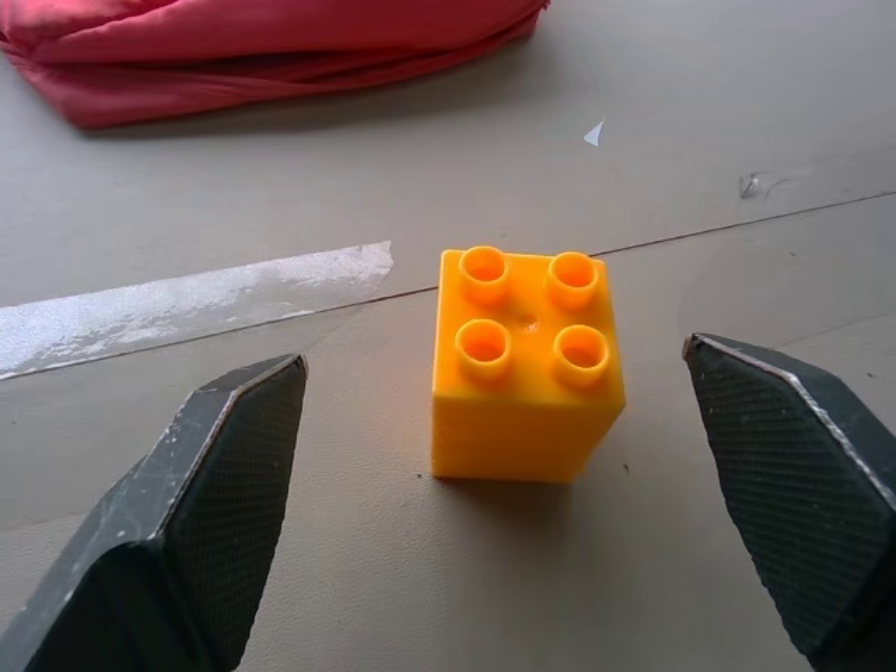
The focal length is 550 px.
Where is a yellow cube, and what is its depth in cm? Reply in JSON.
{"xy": [525, 367], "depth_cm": 9.1}
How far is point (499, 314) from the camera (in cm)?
9.8
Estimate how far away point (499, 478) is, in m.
0.114
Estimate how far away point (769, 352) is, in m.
0.082
